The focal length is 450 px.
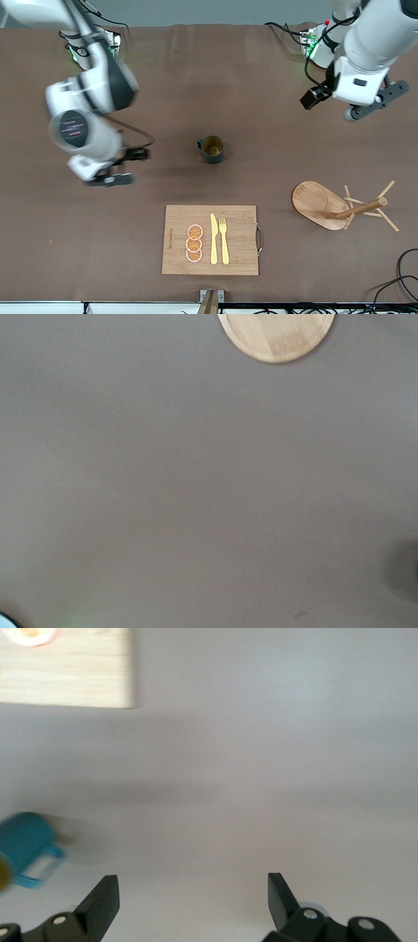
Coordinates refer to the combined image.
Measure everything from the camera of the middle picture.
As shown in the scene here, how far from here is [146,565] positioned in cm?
63.8

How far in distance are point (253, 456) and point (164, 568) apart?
20.5 centimetres

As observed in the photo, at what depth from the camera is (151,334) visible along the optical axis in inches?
22.60

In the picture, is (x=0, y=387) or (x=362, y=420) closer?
(x=362, y=420)

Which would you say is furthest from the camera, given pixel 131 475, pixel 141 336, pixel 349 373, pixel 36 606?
pixel 36 606

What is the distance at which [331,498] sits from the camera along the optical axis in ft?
1.873

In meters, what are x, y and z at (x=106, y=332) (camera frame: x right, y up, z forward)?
(-0.125, 0.169, 0.584)

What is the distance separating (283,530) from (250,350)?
232 millimetres

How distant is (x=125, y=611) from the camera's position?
0.659 m

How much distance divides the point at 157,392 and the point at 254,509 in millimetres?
196

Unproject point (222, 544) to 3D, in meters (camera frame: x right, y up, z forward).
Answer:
(0.019, -0.101, 0.610)

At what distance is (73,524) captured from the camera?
25.45 inches

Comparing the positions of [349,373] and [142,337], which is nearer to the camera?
[349,373]

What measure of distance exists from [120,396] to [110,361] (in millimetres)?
44

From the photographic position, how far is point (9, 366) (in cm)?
61.7

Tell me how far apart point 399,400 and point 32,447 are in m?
0.482

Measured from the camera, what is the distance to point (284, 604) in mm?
611

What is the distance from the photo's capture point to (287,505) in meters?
0.583

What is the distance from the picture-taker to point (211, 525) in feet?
1.996

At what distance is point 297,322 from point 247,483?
20.3 cm

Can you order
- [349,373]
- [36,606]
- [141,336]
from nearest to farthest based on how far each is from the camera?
1. [349,373]
2. [141,336]
3. [36,606]

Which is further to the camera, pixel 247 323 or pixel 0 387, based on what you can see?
pixel 0 387

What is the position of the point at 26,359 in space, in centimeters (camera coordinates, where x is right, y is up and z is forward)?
(-23.3, 14.2, 61.1)
